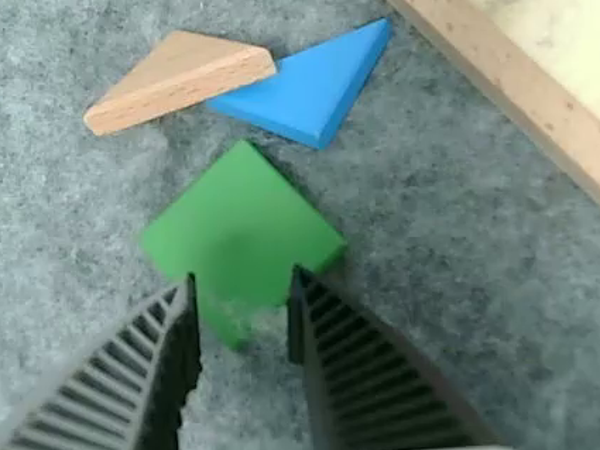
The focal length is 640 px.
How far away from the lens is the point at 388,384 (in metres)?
0.095

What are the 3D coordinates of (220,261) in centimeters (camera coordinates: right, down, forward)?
(-1.7, 0.8, 13.6)

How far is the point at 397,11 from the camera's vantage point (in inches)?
5.55

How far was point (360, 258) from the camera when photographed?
139mm

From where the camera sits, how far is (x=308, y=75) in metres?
0.136

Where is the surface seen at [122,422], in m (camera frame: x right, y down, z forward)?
(-0.025, 0.028, 0.091)

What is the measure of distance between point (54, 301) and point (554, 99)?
0.117 metres

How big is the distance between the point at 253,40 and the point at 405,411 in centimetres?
9.2

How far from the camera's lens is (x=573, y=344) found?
0.135 metres

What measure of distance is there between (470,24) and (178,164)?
0.070 meters

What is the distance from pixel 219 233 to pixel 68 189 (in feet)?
0.138

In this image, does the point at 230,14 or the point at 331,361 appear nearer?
the point at 331,361

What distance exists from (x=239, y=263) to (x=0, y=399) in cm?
6.8

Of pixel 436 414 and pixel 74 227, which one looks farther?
pixel 74 227

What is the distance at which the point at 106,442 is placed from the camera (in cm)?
8.5

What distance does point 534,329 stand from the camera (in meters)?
0.135

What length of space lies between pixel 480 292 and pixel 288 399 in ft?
0.154

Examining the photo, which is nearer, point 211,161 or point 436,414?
point 436,414

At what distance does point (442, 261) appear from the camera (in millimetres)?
137

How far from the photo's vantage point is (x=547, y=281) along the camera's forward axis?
0.135 metres

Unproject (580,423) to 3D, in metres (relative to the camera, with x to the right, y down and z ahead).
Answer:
(0.055, 0.039, 0.135)
